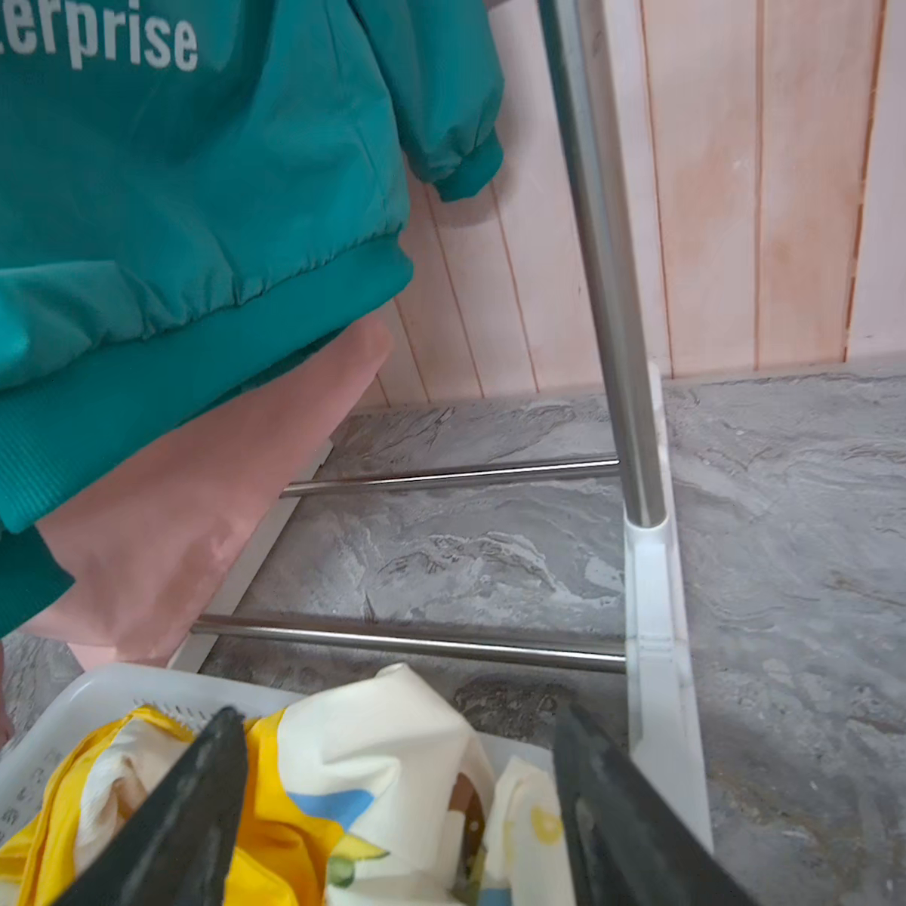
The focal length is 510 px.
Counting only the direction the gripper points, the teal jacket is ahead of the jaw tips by 17.5 centimetres.
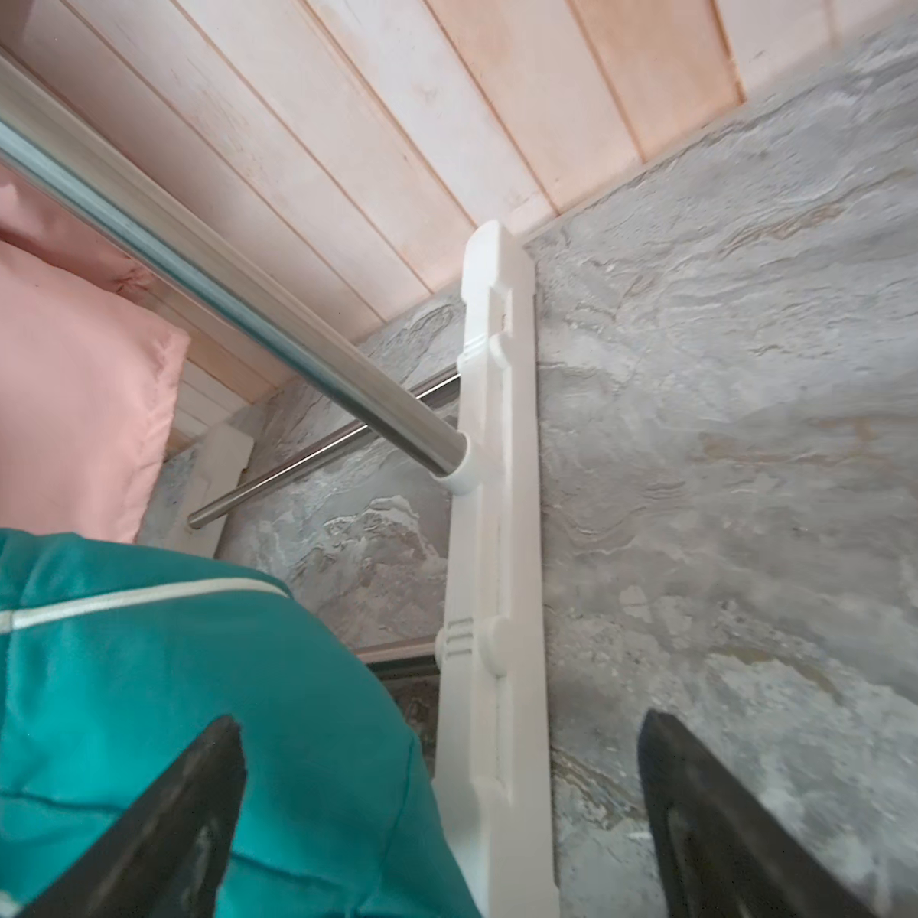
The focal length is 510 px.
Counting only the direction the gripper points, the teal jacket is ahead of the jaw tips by 2.1 centimetres.
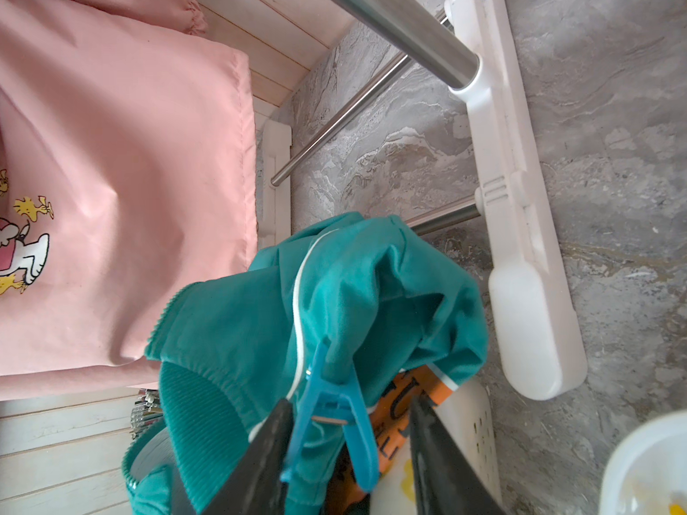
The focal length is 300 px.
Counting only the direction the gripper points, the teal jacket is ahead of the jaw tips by 5.7 centimetres.
